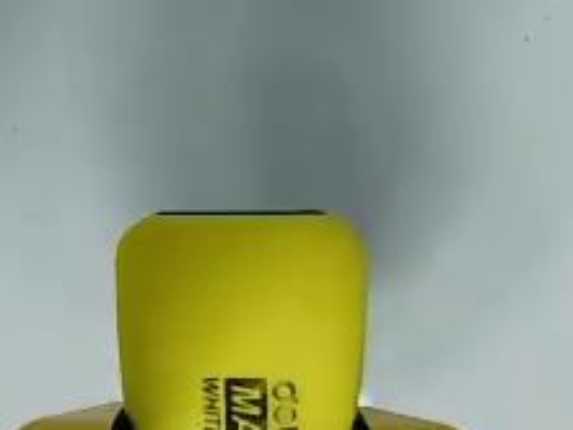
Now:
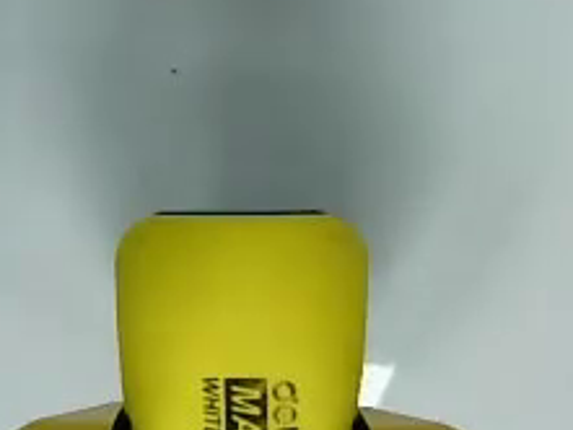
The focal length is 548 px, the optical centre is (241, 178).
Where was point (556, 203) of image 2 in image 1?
[392, 293]
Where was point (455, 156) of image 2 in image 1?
hidden
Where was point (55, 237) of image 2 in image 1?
out of view
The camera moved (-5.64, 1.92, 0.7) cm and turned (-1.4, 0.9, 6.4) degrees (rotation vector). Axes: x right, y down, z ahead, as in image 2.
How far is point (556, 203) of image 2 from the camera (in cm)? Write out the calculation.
Same point in image 1: (392, 293)
Lens distortion: too large to triangulate
Depth by eye ≈ 16.2 cm
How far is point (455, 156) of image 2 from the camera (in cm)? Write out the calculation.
Same point in image 1: hidden, so can't triangulate
Depth by eye ≈ 16.4 cm
